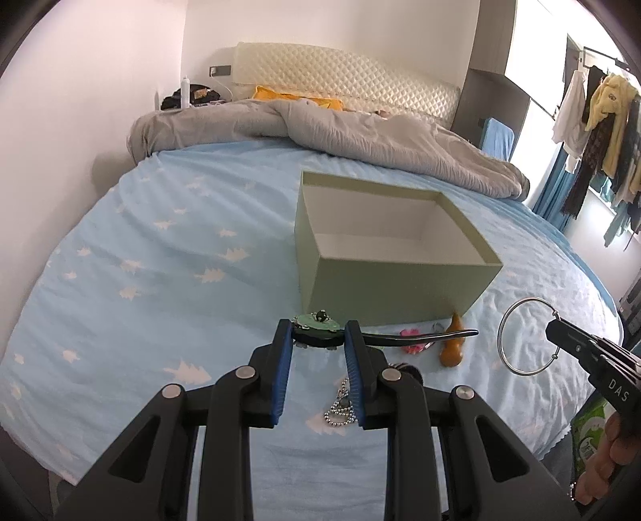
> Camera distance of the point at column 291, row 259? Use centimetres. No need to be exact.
35 cm
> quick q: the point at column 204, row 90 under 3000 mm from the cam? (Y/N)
Y
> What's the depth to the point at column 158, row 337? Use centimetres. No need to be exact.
22 cm
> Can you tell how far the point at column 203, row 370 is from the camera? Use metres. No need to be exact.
0.21 m
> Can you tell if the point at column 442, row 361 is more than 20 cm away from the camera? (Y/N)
Y
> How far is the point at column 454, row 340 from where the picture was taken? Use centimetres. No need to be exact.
25 cm
